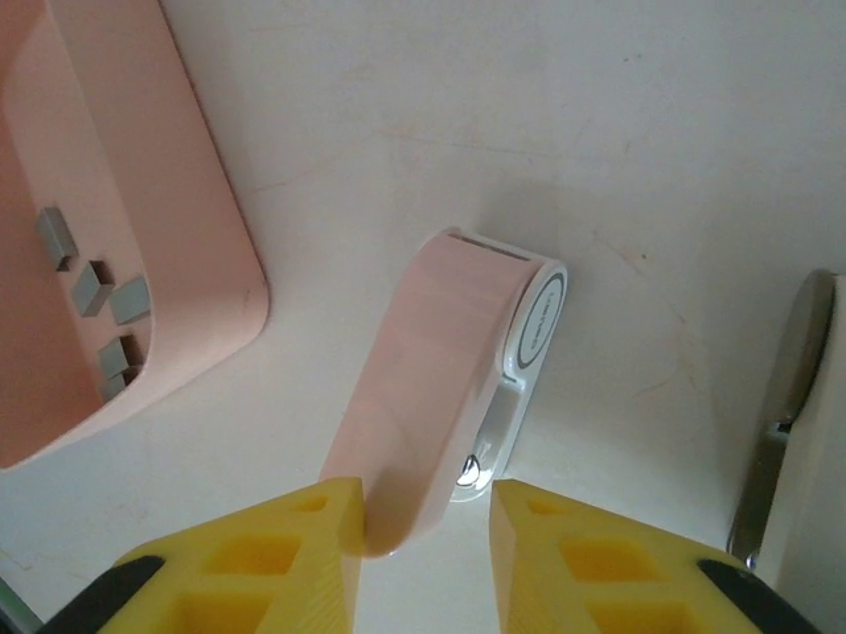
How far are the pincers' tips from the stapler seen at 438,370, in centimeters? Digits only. 2.4
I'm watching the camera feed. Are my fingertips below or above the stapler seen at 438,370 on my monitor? below
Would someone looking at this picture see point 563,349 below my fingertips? no
